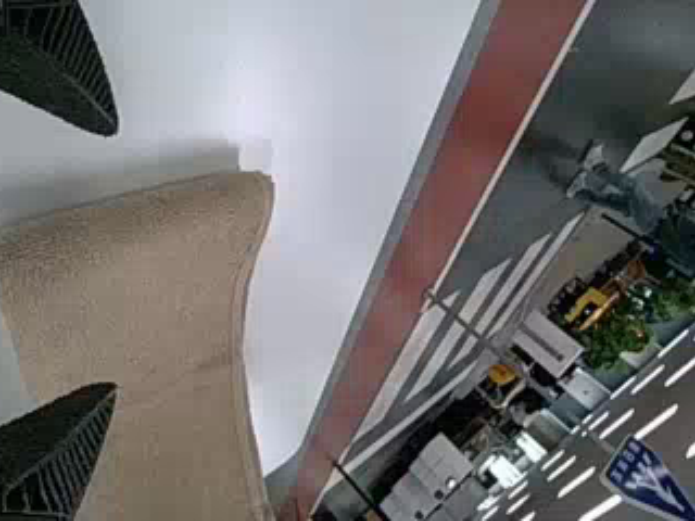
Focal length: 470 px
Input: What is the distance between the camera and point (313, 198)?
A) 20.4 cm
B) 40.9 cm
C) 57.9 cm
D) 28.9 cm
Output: B)
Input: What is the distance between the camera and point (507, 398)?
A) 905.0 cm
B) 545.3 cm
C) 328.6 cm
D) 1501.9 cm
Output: A)
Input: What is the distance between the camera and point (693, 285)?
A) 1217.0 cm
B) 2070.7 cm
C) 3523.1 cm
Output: A)
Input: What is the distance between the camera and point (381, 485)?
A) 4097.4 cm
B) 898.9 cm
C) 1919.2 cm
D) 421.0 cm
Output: B)
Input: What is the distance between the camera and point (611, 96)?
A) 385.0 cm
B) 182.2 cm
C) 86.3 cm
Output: A)
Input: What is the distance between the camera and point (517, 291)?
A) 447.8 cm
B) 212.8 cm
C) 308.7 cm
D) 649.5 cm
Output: D)
